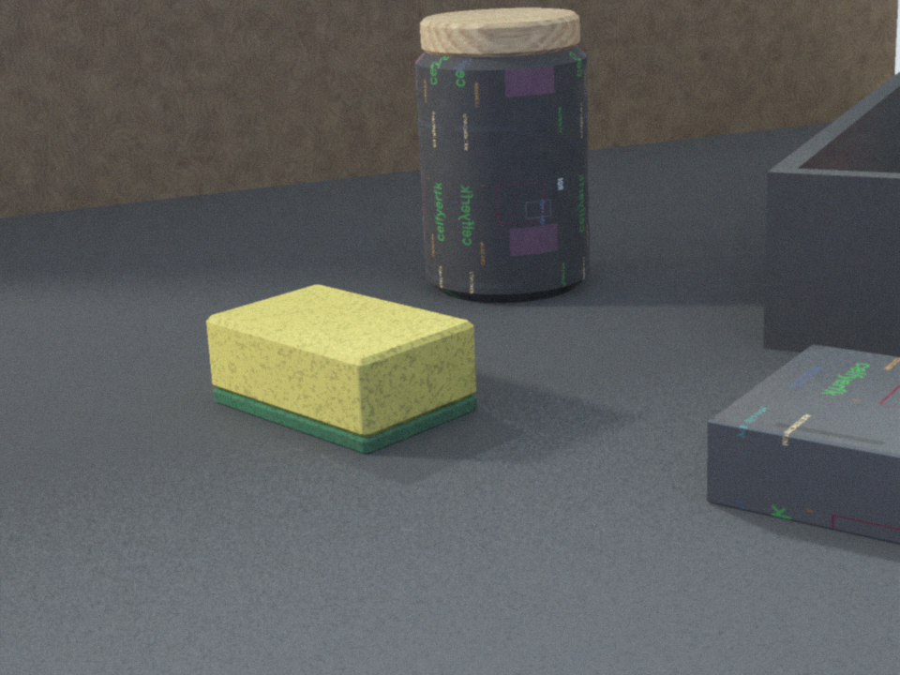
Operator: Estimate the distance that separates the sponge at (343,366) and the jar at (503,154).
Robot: I get 18.8 cm.
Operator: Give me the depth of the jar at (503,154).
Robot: About 66.7 cm.
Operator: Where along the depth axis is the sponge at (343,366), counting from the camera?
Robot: About 51.5 cm from the camera.
